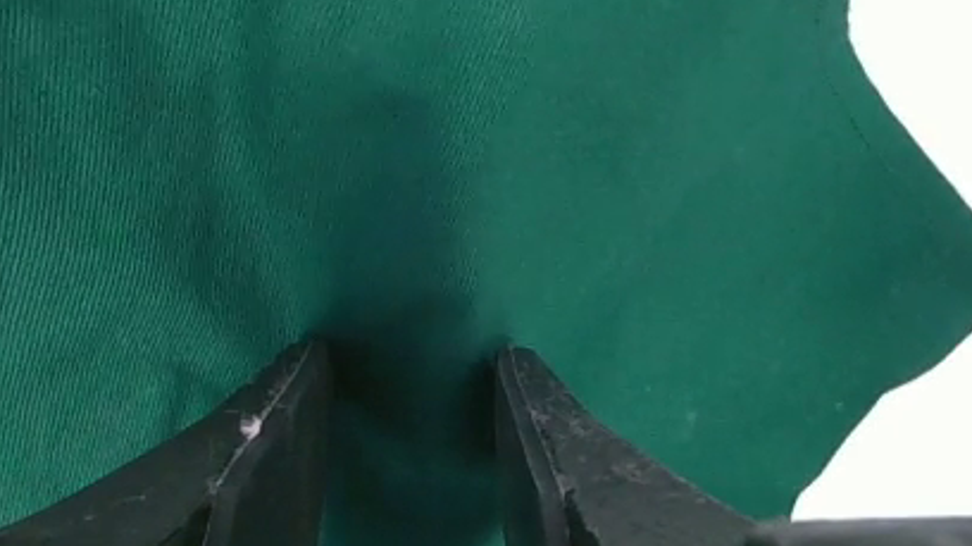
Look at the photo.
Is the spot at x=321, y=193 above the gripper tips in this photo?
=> yes
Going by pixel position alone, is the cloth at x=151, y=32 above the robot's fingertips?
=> yes
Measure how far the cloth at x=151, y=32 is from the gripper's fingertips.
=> approximately 2.5 in
